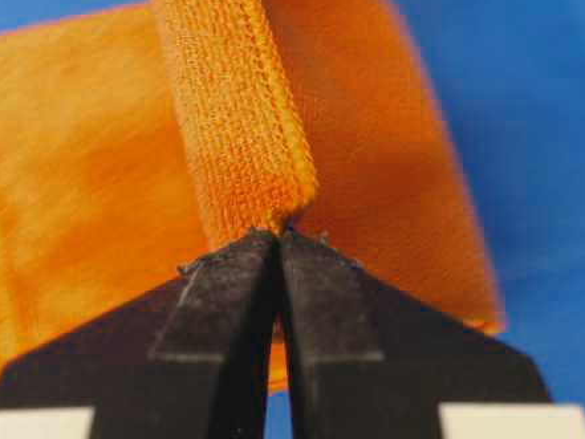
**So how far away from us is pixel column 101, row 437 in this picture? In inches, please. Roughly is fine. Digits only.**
3

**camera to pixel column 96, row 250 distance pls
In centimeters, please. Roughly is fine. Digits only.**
28

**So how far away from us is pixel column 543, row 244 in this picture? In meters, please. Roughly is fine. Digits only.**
0.29

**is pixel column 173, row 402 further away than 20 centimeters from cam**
No.

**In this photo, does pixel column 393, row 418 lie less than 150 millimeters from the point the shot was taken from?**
Yes.

